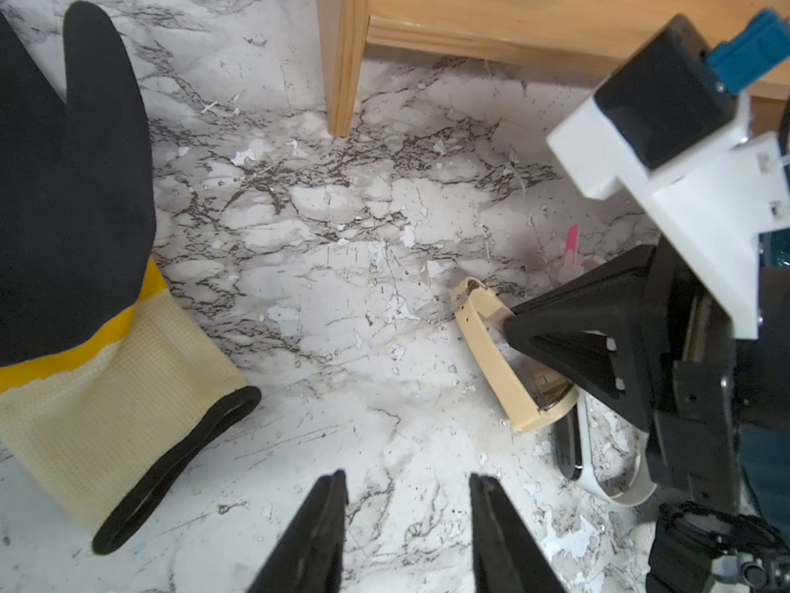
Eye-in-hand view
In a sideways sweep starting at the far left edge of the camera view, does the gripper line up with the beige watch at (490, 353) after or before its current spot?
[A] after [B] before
[A]
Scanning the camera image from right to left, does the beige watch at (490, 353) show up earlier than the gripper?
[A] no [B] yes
[B]
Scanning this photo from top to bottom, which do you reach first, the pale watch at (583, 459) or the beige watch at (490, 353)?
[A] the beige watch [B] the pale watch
[A]
